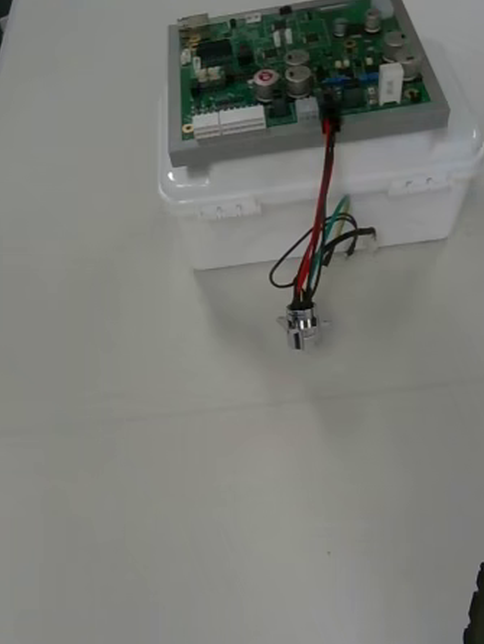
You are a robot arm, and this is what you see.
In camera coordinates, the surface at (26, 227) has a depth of 574 mm.
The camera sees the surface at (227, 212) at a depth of 431 mm.
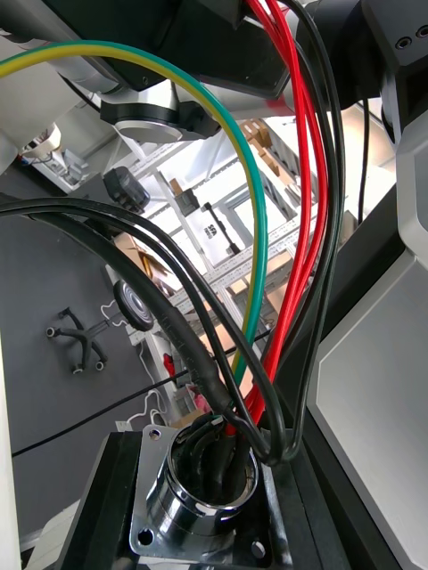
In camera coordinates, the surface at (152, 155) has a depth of 2916 mm.
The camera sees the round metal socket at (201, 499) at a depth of 84 mm.
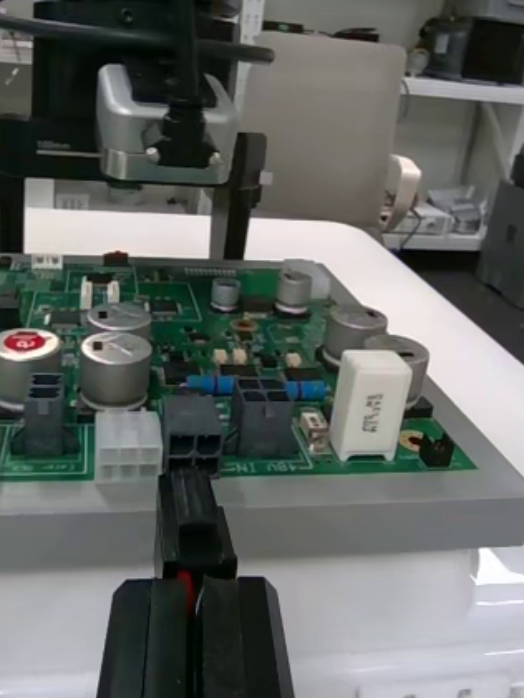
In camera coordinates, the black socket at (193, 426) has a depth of 136 mm.
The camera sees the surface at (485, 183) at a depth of 3056 mm.
